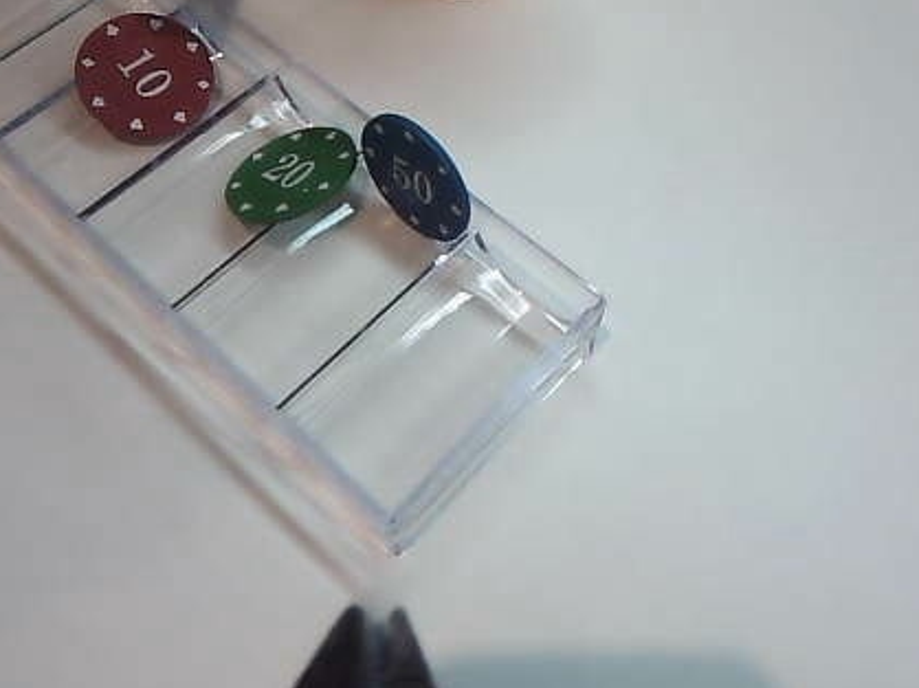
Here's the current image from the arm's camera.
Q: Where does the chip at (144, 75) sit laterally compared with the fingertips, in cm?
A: left 9.1
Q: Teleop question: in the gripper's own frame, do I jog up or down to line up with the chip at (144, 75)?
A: down
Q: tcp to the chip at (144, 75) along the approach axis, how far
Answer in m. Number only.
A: 0.209
